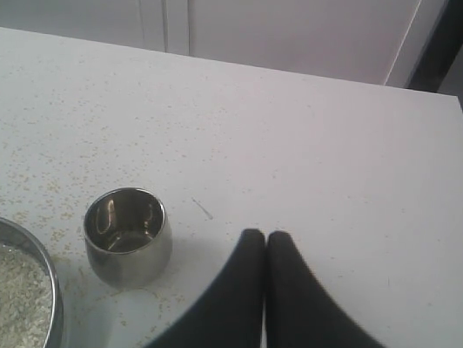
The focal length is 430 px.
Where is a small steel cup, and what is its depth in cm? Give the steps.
Position in the image: (129, 235)
Edges: (121, 188), (135, 287)
Span in pixels = sqrt((135 - 121)^2 + (287 - 188)^2) = 100 px
True span ≈ 8.9 cm
Depth = focal length * true span / span in pixels = 430 * 8.9 / 100 = 38.3 cm
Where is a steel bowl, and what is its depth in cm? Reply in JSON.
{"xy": [4, 231], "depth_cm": 39.6}
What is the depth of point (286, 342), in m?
0.066
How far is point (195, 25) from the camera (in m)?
1.015
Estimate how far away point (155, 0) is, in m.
0.977
